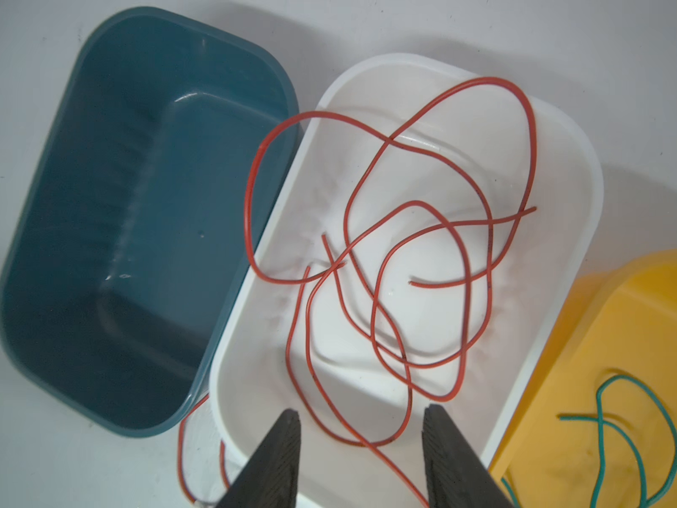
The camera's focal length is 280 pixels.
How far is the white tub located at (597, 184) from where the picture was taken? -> The depth is 14.3 centimetres.
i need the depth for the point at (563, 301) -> 14.0 centimetres or so.
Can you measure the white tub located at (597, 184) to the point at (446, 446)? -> ~15.2 centimetres
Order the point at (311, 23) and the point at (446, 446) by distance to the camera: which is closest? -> Should be the point at (446, 446).
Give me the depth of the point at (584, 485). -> Roughly 17.7 centimetres from the viewpoint.
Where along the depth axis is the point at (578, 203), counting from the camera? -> It's 15.3 centimetres away.
